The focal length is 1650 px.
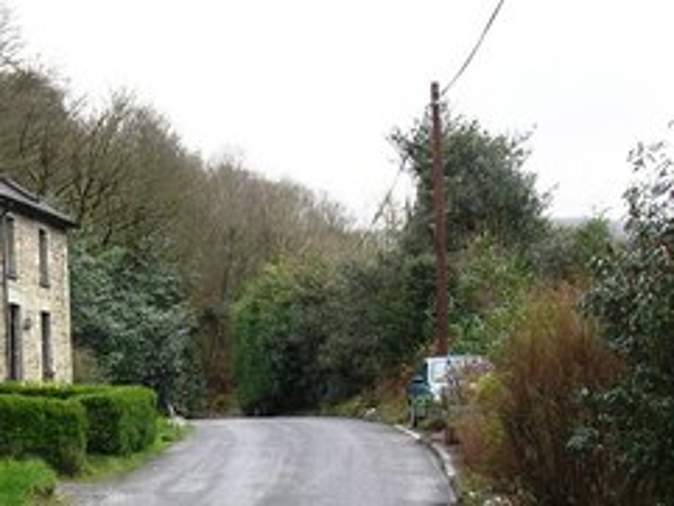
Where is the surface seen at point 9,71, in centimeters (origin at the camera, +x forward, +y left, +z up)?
(5123, 1029, 572)

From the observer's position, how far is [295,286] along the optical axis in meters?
57.6

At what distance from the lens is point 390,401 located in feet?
157

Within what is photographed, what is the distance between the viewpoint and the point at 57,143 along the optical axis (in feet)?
172

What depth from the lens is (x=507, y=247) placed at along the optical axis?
154 ft

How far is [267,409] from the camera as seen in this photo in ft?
201

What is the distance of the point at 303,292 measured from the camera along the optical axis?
5690 cm

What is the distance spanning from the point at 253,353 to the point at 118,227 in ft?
27.2

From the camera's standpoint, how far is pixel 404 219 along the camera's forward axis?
52320mm

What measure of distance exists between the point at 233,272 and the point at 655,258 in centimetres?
5463

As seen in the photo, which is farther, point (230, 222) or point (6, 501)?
point (230, 222)

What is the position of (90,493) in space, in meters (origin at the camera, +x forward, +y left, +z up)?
(25.57, 3.84, -3.75)

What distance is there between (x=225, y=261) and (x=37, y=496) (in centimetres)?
4258

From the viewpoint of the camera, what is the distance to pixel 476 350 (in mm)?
23672

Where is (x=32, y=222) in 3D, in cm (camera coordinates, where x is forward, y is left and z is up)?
(4007, 748, 75)

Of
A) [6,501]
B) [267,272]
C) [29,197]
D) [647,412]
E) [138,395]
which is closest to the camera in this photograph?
[647,412]

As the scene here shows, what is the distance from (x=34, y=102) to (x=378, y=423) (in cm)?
1593

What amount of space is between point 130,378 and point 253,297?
34.4 ft

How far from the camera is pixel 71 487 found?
1035 inches

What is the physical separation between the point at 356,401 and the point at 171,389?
19.2 feet

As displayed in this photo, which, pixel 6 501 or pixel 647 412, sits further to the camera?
pixel 6 501

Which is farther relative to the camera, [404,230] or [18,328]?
[404,230]

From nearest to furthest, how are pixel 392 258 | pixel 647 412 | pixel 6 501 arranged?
pixel 647 412, pixel 6 501, pixel 392 258
